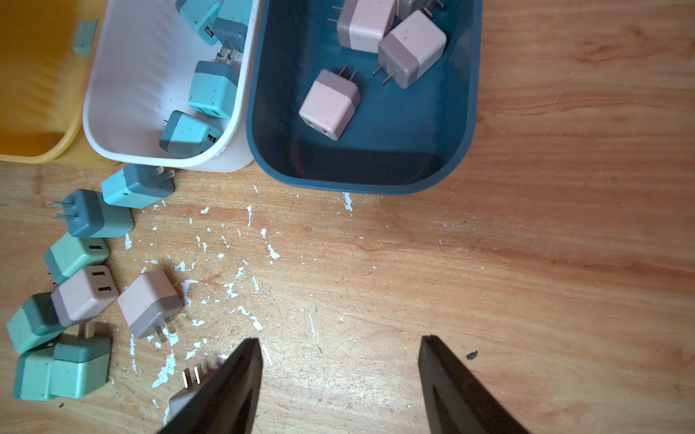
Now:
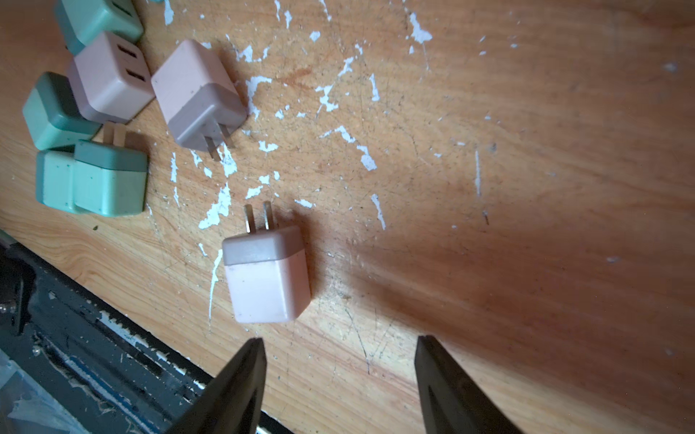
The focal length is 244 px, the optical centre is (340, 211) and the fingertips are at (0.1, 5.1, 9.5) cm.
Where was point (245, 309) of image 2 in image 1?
out of view
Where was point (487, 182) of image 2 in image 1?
[317, 329]
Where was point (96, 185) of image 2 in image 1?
[71, 377]
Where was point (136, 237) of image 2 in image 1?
[99, 405]
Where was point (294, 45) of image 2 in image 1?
[209, 261]
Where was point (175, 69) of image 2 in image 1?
[134, 292]
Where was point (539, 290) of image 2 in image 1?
[351, 386]
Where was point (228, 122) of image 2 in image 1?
[170, 314]
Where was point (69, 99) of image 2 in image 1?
[50, 312]
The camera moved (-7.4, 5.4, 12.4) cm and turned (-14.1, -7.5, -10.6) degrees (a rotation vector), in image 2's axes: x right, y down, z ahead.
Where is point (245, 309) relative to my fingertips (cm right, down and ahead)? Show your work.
Match in image 1: out of view, so can't triangulate
Depth ≈ 13.7 cm
Right of the camera ≈ -5.3 cm
Down from the camera ≈ 5.1 cm
Offset = (right, down, depth) − fingertips = (-5.3, 5.1, 13.7) − (0.1, 5.1, 9.5) = (-5.4, 0.0, 4.2) cm
Would closing now pinch that exact spot? no
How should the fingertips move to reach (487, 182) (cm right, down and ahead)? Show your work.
Match in image 1: (317, 329)
Lens distortion: small
Without the rotation = (317, 329) rotated by (14.1, 7.5, 10.6) degrees = (335, 258)
Disparity in x = 335 − 487 = -152 px
Pixels from centre = 335 − 340 = -5 px
Depth = (focal length × move right − pixels from centre × move ahead) ÷ disparity = (244 × (-7.4) − (-5) × 12.4) ÷ (-152) = (-1805.6 − (-62)) ÷ (-152) = -1743.6 ÷ (-152) = 11.5 cm
Right of the camera = (x − centre x) × depth ÷ focal length = (487 − 340) × 11.5 ÷ 244 = 6.9 cm
Down from the camera = (y − centre y) × depth ÷ focal length = (182 − 211) × 11.5 ÷ 244 = -1.4 cm
Offset = (right, down, depth) − fingertips = (6.9, -1.4, 11.5) − (0.1, 5.1, 9.5) = (6.8, -6.5, 2.0) cm
Would closing now pinch that exact spot? no
